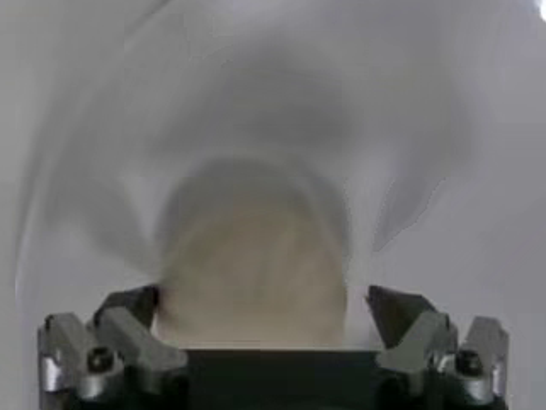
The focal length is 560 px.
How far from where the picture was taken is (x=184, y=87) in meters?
0.224

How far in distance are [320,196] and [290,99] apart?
4.5 cm

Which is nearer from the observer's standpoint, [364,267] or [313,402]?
[313,402]

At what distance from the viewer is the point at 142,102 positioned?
22.0 cm

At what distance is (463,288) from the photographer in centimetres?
26.3

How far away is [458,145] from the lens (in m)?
0.254

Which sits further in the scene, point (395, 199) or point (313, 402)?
point (395, 199)

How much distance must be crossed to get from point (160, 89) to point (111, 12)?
0.045m

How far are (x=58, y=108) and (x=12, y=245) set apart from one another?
6.3 centimetres

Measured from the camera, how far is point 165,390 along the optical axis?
0.146m

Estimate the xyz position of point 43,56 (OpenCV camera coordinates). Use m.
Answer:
(-0.099, -0.064, 0.230)

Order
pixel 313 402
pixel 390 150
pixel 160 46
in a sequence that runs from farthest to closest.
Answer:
pixel 390 150 > pixel 160 46 > pixel 313 402

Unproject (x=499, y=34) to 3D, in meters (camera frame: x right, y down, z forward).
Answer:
(0.098, -0.074, 0.243)

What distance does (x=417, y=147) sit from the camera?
25.2 centimetres

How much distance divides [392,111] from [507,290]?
0.099 m

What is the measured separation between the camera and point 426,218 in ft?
0.842

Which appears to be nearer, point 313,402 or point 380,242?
point 313,402

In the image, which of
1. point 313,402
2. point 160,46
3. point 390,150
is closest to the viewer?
point 313,402

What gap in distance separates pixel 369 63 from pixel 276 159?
0.190 ft

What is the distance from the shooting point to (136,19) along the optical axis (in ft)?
0.769

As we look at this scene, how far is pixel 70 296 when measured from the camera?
225mm

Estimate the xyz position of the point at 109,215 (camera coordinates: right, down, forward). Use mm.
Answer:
(-67, 4, 226)

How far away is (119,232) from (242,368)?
98 mm
